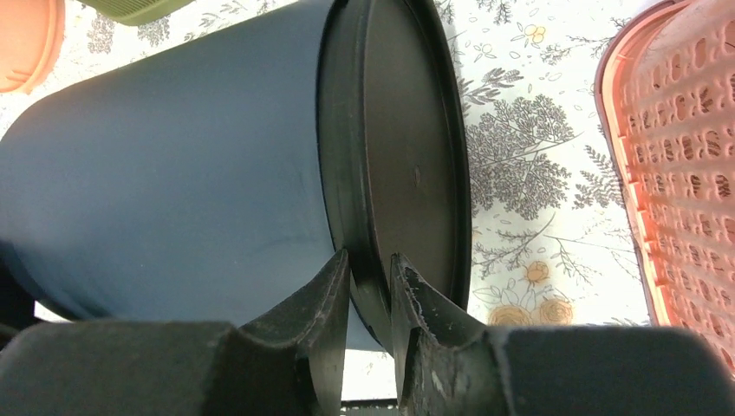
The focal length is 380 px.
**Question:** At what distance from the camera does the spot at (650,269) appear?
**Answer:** 285 millimeters

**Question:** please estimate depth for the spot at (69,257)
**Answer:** 199 millimeters

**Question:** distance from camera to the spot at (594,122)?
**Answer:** 305 millimeters

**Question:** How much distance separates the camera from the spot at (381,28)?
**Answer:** 184 millimeters

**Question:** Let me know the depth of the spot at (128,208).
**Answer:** 178 millimeters

